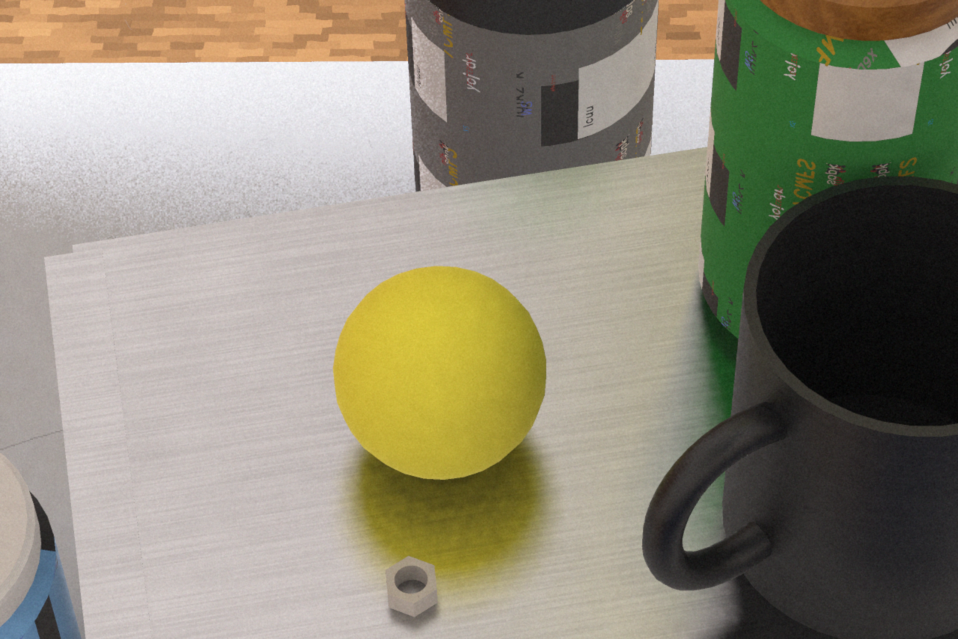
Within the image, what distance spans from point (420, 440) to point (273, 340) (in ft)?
0.272

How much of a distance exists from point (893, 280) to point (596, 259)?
10.6 cm

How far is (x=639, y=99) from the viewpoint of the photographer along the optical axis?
34.87 inches

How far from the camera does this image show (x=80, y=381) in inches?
27.94

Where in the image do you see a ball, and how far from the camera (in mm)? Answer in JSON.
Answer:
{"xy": [439, 372], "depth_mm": 646}

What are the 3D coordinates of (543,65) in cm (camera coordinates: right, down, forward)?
(2.2, -8.4, 84.3)

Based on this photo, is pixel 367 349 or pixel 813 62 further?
pixel 367 349

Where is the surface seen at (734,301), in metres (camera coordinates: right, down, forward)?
(0.070, -0.005, 0.698)

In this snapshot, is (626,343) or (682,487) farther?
(626,343)

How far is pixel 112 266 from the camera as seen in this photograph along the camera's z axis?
2.416ft

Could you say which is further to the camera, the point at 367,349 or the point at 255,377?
the point at 255,377

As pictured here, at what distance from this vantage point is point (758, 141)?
64.4 centimetres

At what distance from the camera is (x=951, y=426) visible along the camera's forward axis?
0.583 meters

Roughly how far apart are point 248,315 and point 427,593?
0.112m

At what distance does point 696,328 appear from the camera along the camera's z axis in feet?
2.356

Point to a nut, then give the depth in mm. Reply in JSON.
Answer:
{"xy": [411, 572], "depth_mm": 664}

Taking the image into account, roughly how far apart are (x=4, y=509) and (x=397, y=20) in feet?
4.277

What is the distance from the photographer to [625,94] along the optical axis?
2.866ft

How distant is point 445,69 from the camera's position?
33.88 inches
